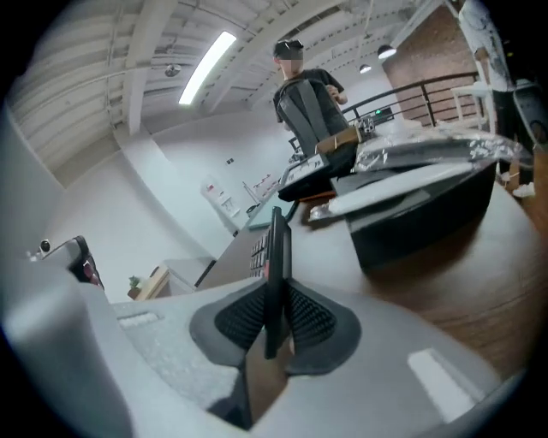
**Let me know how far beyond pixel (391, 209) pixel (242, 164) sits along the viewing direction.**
2.9 metres

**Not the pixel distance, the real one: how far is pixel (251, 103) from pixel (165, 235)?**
4.3 metres

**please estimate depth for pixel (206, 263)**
2.1 metres

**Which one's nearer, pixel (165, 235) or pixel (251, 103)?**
Pixel (165, 235)

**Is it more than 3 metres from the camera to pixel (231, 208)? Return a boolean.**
False

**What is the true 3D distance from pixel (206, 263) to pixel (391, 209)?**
2.5 metres

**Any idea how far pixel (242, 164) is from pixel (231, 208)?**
1.3 metres

